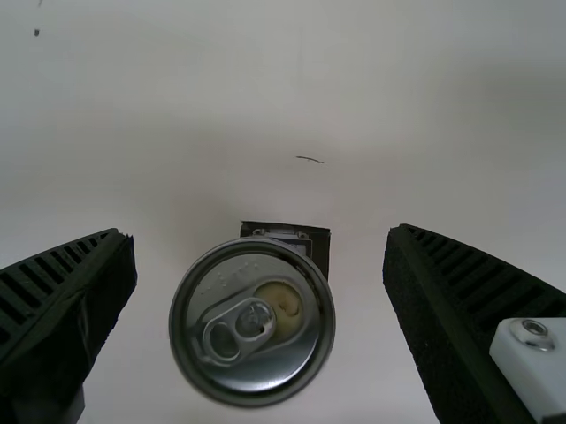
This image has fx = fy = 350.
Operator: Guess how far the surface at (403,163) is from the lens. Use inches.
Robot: Roughly 11.5 in
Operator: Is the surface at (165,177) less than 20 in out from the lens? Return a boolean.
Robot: True
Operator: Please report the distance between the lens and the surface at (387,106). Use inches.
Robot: Roughly 11.8 in
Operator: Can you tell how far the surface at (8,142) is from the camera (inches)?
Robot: Roughly 10.8 in
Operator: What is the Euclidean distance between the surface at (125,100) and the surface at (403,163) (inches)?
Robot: Roughly 9.4 in
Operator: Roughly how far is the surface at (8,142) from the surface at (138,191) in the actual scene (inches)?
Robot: Roughly 4.4 in
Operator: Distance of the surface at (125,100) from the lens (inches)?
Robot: Roughly 11.3 in
